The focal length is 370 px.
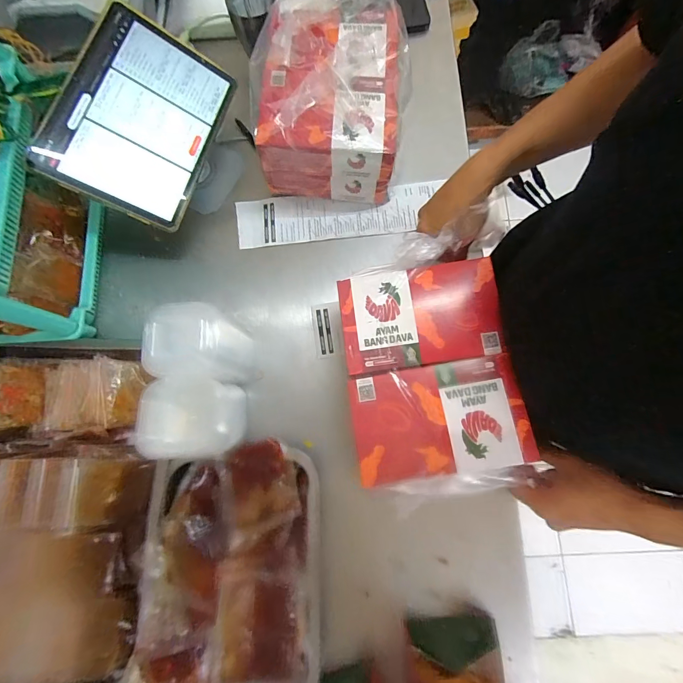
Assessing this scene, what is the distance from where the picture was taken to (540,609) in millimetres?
1270

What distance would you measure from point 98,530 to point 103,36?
609 mm

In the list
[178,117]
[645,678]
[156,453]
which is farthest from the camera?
[645,678]

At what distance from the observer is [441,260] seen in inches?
16.10

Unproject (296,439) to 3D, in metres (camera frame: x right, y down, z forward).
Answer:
(-0.060, 0.135, 0.523)

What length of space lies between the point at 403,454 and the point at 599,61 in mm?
429

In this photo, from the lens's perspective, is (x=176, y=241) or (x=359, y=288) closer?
(x=359, y=288)

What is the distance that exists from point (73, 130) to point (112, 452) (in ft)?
1.308

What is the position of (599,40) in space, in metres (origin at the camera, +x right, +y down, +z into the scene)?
(1.006, -1.172, 1.318)

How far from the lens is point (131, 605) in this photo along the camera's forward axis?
1.458ft

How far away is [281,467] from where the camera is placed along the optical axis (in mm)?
453

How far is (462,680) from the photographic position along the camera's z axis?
1.284 feet

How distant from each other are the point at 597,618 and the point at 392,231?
151.6 cm

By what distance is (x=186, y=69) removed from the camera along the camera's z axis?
50.1cm

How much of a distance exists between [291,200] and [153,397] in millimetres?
344

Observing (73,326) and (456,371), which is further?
(73,326)

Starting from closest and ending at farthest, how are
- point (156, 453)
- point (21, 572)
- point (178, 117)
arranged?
point (156, 453)
point (21, 572)
point (178, 117)

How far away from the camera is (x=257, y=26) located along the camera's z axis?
0.510 meters

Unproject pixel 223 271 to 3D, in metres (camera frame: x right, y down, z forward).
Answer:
(-0.186, -0.114, 0.589)

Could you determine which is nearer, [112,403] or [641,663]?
[112,403]

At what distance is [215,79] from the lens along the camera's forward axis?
0.516 m

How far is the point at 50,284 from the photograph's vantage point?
0.498m

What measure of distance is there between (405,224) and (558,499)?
0.396m
